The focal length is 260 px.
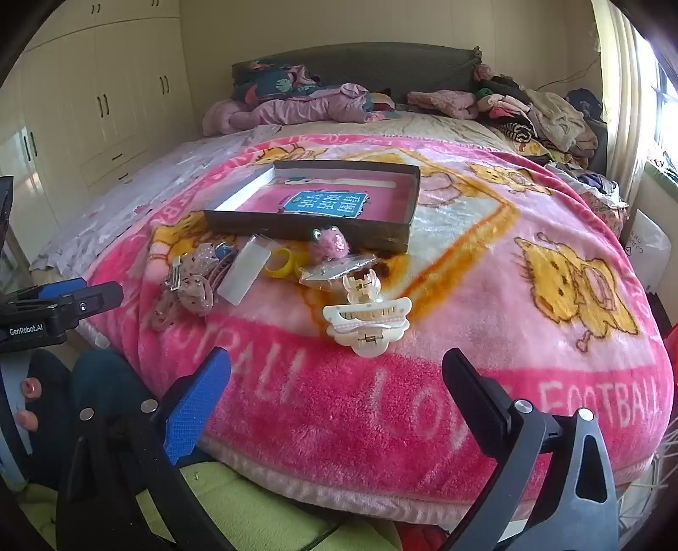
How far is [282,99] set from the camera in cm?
127.6

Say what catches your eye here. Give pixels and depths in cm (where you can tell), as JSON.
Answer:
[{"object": "clear packet", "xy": [248, 271]}, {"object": "shallow dark box", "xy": [305, 225], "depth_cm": 31.1}, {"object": "sheer bow hair clip", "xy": [187, 284], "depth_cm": 24.0}, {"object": "pink fuzzy frog clip", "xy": [331, 244], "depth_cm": 26.0}, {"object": "yellow ring", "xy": [282, 263]}]

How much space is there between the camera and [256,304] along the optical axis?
262 millimetres

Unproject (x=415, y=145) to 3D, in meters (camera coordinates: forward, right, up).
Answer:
(0.692, 0.241, 0.406)

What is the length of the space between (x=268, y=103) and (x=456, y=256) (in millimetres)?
1524

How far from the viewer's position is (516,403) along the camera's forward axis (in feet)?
0.202

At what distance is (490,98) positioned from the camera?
43.67 inches

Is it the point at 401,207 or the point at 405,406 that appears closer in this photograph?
the point at 405,406

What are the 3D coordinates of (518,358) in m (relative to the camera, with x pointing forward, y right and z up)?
(0.182, 0.161, -0.070)

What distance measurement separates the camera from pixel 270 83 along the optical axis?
121.5 centimetres

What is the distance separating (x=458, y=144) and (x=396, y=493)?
0.920m

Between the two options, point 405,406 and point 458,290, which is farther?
point 458,290

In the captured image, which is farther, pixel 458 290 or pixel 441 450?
pixel 458 290

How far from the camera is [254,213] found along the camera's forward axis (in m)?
0.324

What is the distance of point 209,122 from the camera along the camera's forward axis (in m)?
1.418

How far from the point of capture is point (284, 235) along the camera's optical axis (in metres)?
0.334

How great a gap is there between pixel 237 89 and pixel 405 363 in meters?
1.819

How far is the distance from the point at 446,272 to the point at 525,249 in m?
0.141
